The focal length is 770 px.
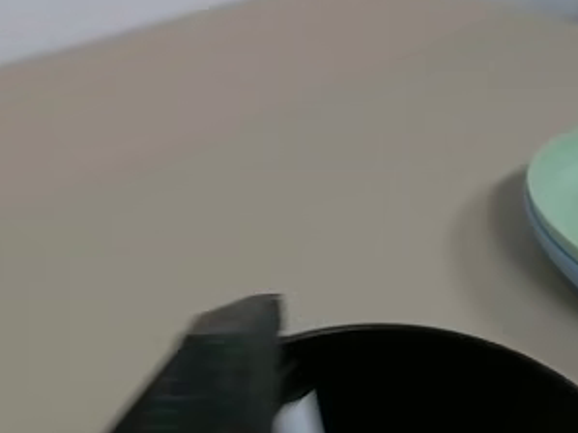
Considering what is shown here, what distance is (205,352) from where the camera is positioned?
0.258ft

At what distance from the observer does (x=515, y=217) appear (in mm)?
396

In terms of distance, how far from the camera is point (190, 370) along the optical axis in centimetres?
7.6

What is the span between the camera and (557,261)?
323mm

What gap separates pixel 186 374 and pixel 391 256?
30.0 cm

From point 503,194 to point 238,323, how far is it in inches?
13.95

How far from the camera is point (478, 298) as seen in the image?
1.110 ft

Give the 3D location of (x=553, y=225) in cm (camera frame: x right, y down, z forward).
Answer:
(11.5, 0.4, 32.4)

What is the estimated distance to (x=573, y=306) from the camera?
331 millimetres

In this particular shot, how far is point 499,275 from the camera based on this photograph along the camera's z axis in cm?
35.2

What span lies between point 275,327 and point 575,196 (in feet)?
1.13

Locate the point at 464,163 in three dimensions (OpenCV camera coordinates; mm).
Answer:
(104, -31, 447)

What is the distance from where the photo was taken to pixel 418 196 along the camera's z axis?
0.42 metres

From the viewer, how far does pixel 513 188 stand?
0.42 m

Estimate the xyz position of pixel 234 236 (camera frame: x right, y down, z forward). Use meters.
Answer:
(-0.026, 0.010, 0.389)
